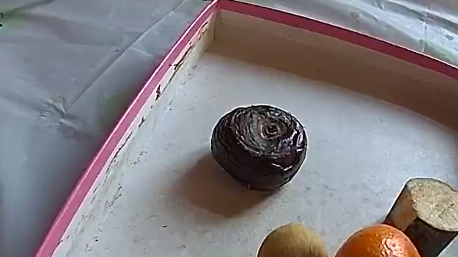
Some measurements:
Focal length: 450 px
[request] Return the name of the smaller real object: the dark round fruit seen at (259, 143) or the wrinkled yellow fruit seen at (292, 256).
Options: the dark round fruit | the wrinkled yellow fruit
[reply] the wrinkled yellow fruit
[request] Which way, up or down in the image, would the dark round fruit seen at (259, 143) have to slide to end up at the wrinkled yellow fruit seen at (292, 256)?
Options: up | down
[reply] down
